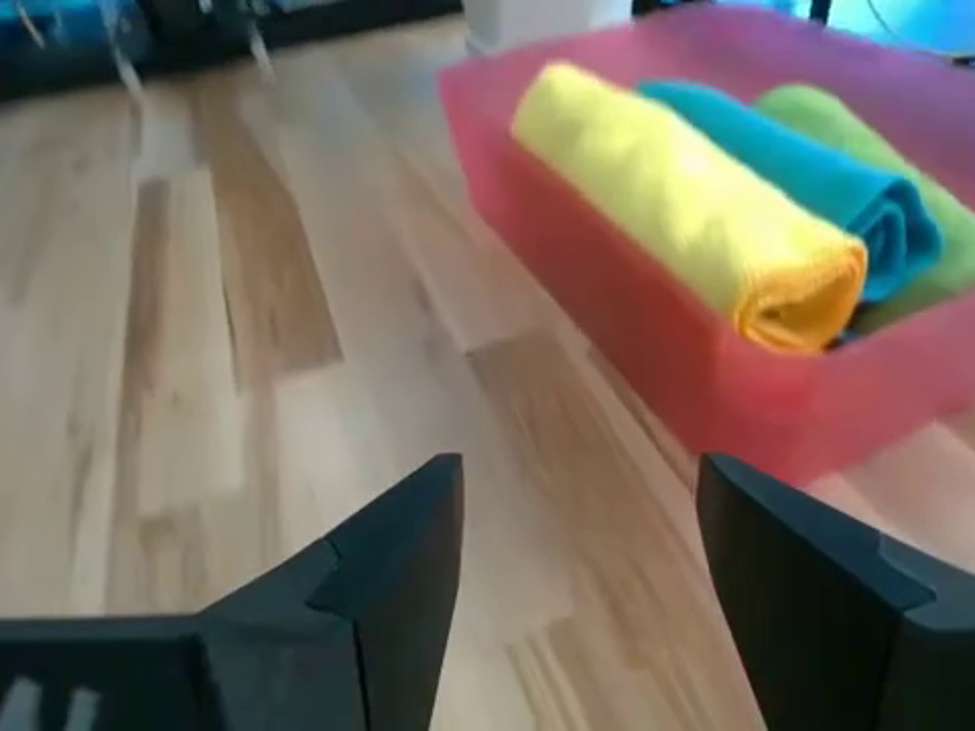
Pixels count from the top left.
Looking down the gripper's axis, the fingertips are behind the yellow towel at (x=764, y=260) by 7 centimetres.
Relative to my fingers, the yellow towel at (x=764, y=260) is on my right.
